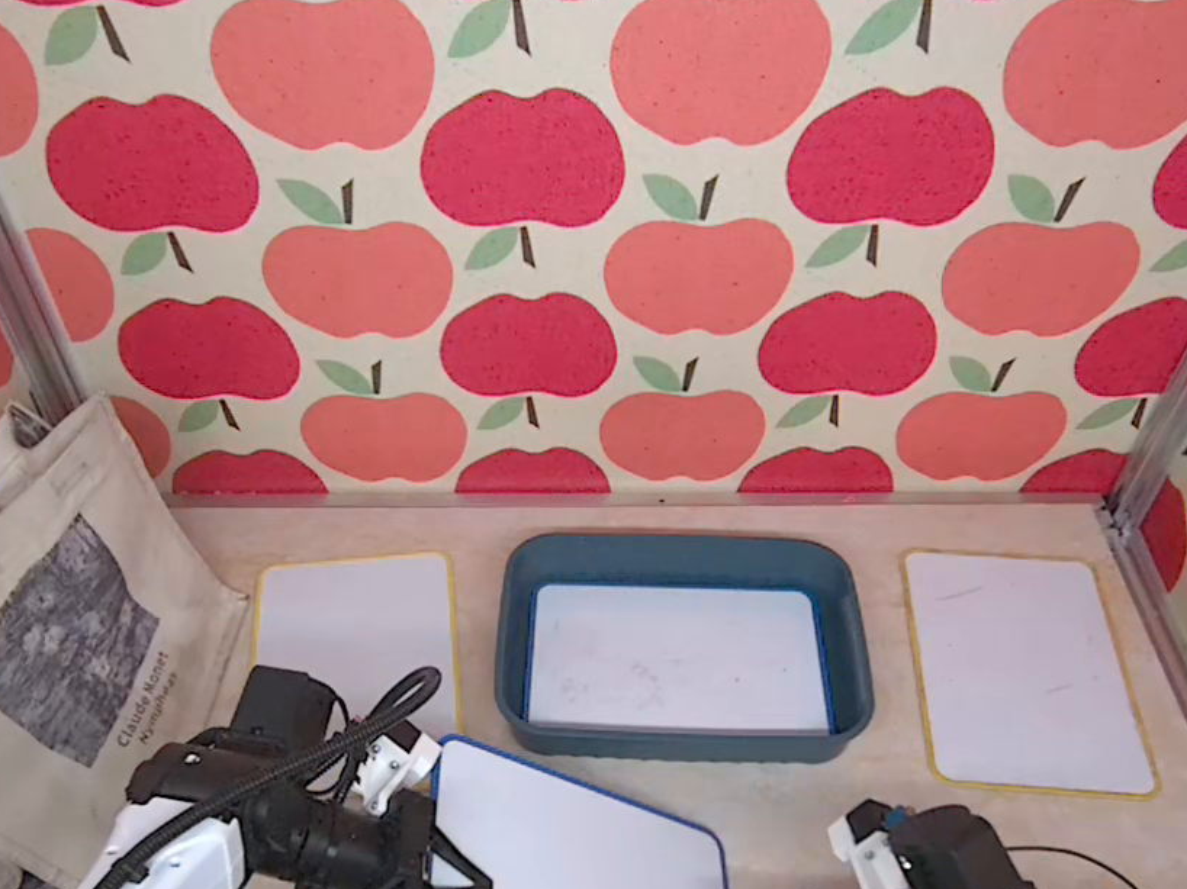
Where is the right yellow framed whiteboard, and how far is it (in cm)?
(1025, 683), 106.8 cm
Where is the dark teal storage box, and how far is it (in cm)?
(824, 563), 108.6 cm
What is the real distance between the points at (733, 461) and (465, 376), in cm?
33.0
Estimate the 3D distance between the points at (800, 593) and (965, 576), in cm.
19.7
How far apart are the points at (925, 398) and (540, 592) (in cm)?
48.1
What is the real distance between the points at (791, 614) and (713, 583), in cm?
9.3
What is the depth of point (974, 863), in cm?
66.0
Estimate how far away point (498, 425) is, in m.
1.204
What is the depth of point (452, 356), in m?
1.125
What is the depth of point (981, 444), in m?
1.222
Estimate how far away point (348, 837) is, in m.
0.694
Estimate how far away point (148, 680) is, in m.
0.994
